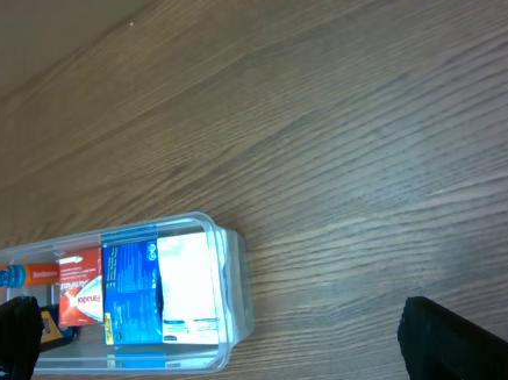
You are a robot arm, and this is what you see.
**Determine the axial distance between the fingertips and the red box at (80,264).
a) 8.8 cm b) 30.6 cm c) 57.0 cm d) 16.4 cm**
b)

**Tool tip moves 10 cm along its heading. Still short of the container at (85,357) afterwards?
a) Yes b) No**
a)

**What's the lateral misalignment of the red box at (80,264) relative to the jaws?
a) right 16.8 cm b) left 16.8 cm**
b)

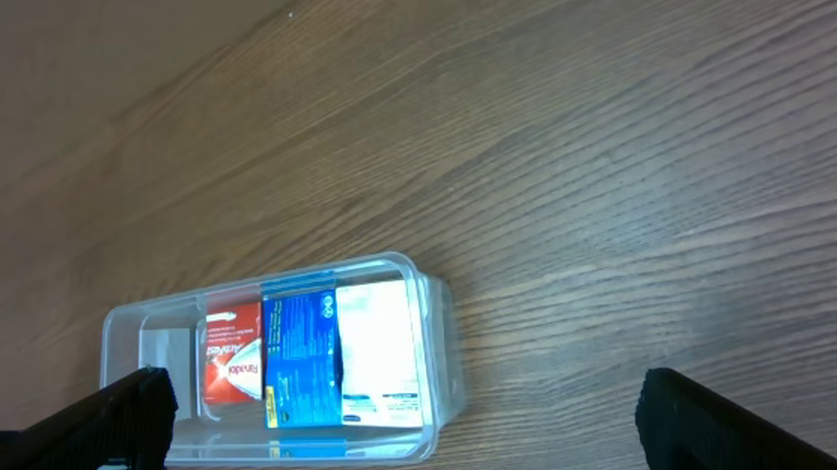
**Determine the axial distance between the fingertips and the red box at (234,324).
a) 30.6 cm b) 15.4 cm**
a)

**Tool tip moves 40 cm along its heading. Still short of the container at (154,330) afterwards?
a) No b) Yes**
a)

**What's the lateral misalignment of the blue box at (301,336) relative to the jaws?
a) left 8.6 cm b) right 8.6 cm**
a)

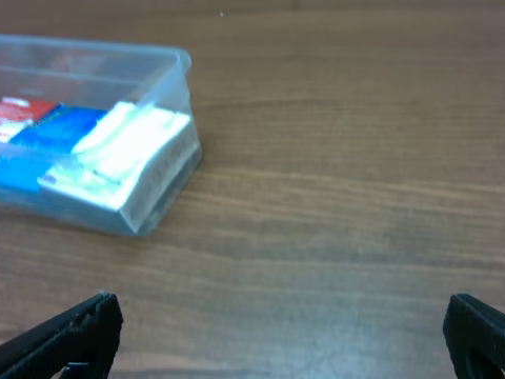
**Determine the axial distance between the fingertips and the container at (123,78).
a) 43.7 cm b) 13.7 cm c) 7.7 cm d) 24.5 cm**
d)

**What's the lateral misalignment of the container at (123,78) relative to the jaws?
a) left 14.0 cm b) right 14.0 cm**
a)

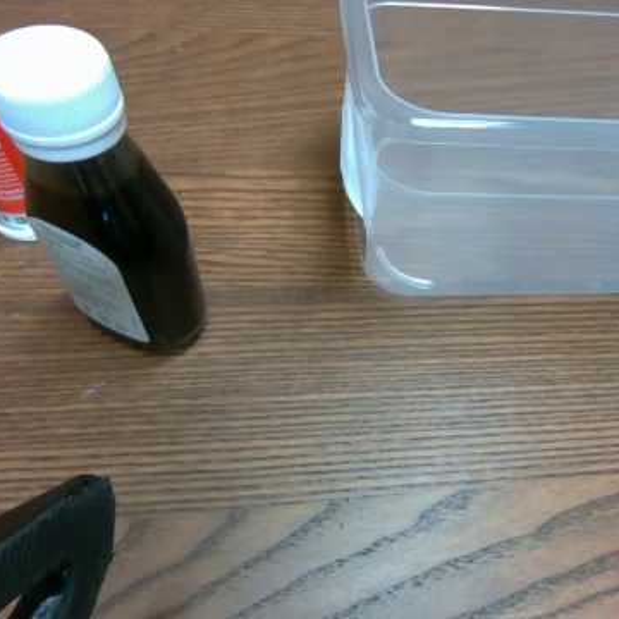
**Determine the axial distance between the fingertips and the white cap at (45,67).
a) 11.2 cm b) 7.1 cm**
b)

**What's the lateral misalignment of the white cap at (45,67) relative to the jaws?
a) right 7.8 cm b) left 7.8 cm**
b)

